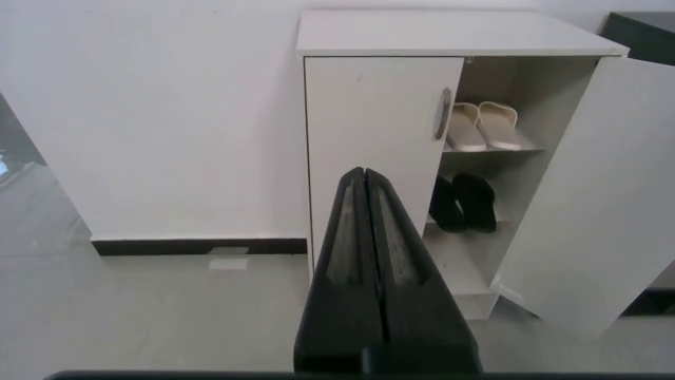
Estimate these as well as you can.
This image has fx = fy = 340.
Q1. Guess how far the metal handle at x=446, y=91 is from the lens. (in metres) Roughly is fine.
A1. Close to 0.52 m.

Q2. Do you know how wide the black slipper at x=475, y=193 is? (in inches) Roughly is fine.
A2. I'd estimate 3 in.

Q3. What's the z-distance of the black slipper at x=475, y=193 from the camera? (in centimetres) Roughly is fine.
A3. Roughly 85 cm from the viewpoint.

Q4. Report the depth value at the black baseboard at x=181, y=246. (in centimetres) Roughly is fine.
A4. Roughly 110 cm.

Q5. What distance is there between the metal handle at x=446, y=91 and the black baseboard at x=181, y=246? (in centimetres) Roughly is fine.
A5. They're about 94 cm apart.

